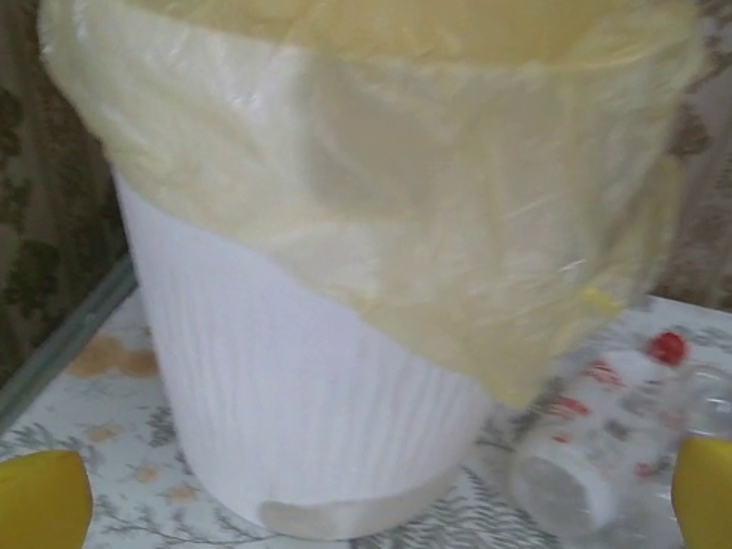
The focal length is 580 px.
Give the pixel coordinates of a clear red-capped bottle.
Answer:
(592, 424)

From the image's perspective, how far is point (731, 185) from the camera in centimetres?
53.6

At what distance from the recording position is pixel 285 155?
174mm

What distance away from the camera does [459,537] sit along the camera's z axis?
0.368m

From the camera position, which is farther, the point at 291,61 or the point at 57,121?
the point at 57,121

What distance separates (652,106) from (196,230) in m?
0.167

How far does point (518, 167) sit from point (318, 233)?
0.066 metres

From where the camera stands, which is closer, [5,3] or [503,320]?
[503,320]

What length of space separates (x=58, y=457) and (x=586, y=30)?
1.038 feet

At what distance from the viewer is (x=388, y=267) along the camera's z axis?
189 millimetres

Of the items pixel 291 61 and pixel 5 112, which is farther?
pixel 5 112

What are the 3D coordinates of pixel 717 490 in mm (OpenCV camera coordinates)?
(50, 30, 82)

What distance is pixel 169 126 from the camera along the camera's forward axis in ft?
0.602

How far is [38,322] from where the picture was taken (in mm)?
509

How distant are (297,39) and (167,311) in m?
0.155

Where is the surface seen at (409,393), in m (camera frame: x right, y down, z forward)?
(0.019, 0.051, 0.254)

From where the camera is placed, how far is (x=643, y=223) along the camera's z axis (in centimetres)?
25.1

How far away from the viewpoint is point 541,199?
0.609ft

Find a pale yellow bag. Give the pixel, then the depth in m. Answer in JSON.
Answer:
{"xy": [376, 140], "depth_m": 0.168}
